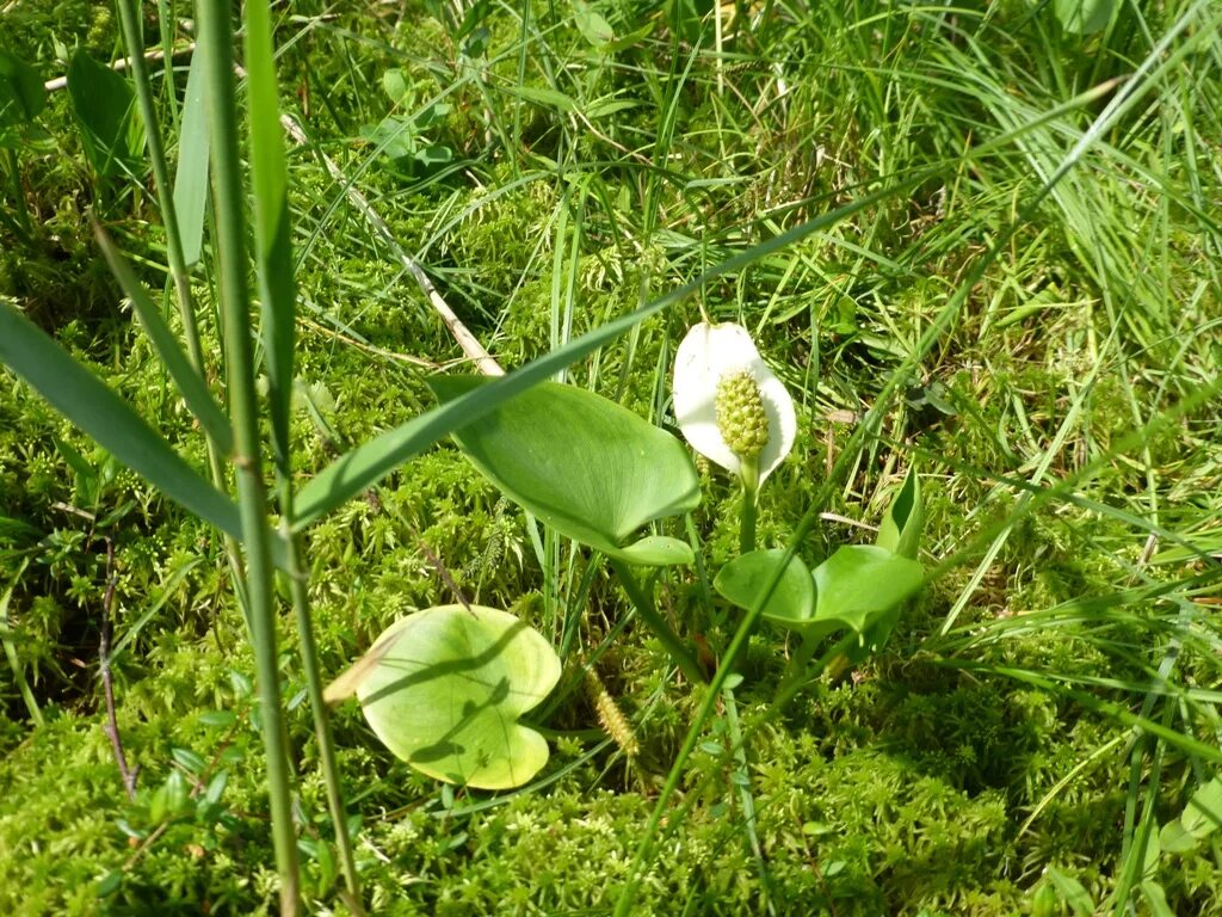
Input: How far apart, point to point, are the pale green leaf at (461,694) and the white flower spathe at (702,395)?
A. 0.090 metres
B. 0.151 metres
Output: B.
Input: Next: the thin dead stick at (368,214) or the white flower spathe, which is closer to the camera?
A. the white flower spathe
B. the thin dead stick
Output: A.
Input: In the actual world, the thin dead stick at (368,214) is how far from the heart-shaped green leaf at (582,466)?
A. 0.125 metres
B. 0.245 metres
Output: B.
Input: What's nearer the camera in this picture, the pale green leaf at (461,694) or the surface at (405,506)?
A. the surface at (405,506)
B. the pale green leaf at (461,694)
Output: B.
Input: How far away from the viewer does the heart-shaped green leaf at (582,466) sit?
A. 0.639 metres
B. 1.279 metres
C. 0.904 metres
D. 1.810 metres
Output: A.
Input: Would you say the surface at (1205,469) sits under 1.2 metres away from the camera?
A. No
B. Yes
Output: B.
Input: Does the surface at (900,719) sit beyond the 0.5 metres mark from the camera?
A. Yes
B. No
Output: A.
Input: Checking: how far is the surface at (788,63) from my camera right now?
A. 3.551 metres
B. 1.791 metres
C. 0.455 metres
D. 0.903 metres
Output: D.
